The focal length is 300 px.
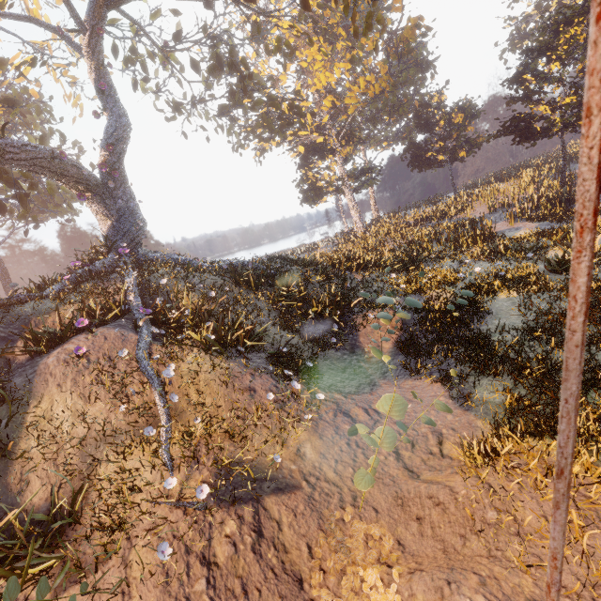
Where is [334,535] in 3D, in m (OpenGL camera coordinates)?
(0.57, -3.89, -4.97)

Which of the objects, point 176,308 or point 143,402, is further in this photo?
point 176,308

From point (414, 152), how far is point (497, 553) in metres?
37.2

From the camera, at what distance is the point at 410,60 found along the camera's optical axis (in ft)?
111

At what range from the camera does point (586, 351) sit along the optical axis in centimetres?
747

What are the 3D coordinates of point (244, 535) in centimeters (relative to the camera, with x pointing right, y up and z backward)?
(-90, -381, -486)

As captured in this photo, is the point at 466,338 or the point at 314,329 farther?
the point at 314,329

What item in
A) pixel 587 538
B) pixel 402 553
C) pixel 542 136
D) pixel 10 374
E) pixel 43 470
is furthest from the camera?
pixel 542 136

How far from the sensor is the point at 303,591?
4.55 metres

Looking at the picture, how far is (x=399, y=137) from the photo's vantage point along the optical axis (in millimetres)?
40281

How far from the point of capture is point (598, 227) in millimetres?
14898

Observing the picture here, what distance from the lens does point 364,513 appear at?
5.36 metres

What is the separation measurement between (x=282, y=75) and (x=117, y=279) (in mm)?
25170

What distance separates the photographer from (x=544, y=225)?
60.3 ft

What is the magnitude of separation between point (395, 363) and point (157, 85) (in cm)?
2465

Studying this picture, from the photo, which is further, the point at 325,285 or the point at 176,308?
the point at 325,285

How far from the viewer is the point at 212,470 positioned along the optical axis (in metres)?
5.49

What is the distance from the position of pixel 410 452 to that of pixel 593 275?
886 cm

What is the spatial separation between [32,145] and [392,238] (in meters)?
24.0

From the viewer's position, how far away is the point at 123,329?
8.69 m

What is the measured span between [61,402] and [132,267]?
6382 millimetres

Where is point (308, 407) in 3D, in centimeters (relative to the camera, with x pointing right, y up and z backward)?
(19, -254, -717)

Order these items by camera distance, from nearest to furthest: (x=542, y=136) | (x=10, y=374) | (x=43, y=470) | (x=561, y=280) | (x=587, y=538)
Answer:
(x=587, y=538)
(x=43, y=470)
(x=10, y=374)
(x=561, y=280)
(x=542, y=136)
